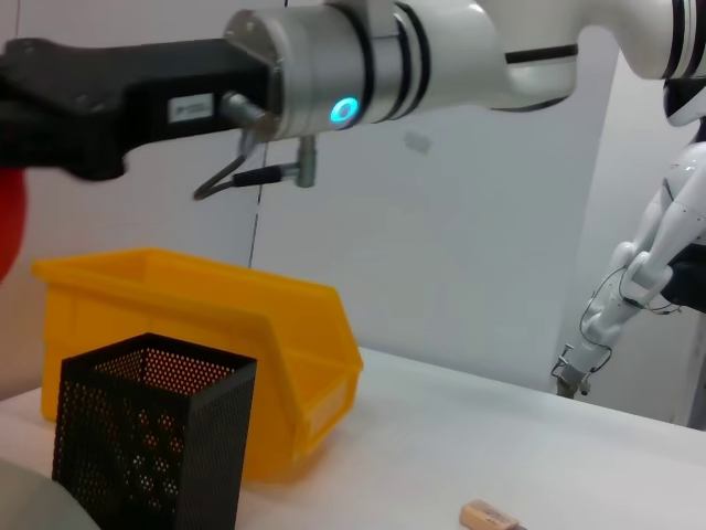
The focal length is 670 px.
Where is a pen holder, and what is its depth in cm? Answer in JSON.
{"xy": [156, 443], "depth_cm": 31.0}
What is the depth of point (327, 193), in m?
0.849
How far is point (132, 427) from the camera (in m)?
0.313
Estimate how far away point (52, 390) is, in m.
0.492
